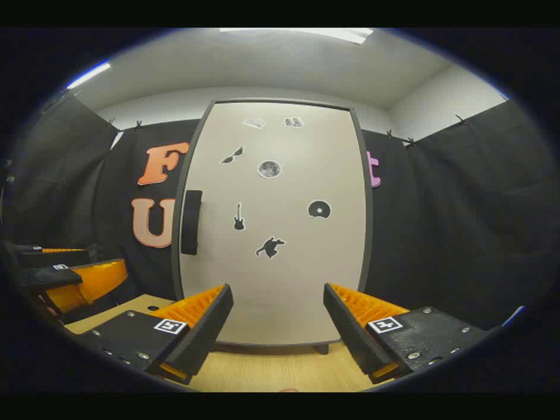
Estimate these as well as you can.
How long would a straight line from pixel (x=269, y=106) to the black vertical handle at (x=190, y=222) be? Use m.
0.36 meters
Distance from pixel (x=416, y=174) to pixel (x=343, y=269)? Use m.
1.09 meters
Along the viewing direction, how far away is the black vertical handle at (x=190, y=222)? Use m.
0.32 meters
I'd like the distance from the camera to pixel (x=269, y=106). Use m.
0.41 meters
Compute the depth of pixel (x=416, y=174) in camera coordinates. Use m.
1.00 meters
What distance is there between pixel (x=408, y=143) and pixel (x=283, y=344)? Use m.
1.48 meters
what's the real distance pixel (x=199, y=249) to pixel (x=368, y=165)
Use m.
0.40 meters
